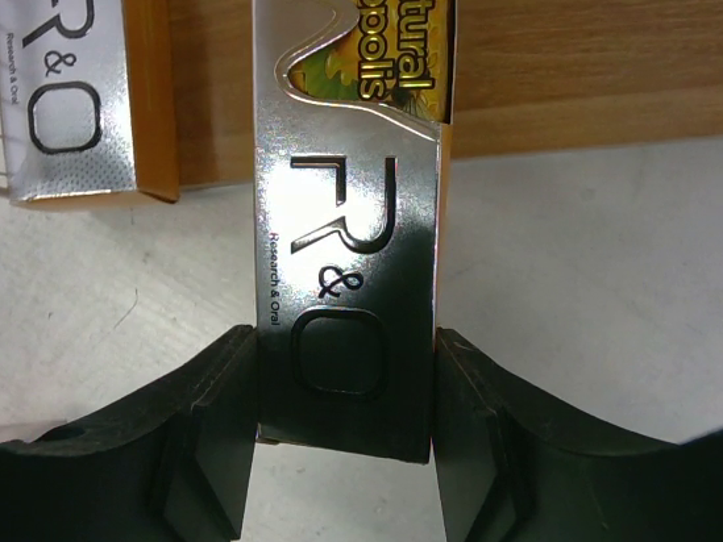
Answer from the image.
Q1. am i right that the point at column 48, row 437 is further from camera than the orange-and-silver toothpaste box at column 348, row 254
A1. No

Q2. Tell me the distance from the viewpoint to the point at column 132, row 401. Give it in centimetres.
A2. 8.9 centimetres or so.

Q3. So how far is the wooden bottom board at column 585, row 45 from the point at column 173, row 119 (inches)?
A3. 6.3 inches

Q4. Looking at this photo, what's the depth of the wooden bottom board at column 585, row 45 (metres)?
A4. Its depth is about 0.194 metres.

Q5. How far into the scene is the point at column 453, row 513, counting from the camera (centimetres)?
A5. About 11.8 centimetres from the camera.

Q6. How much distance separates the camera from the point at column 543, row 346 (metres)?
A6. Looks like 0.215 metres.

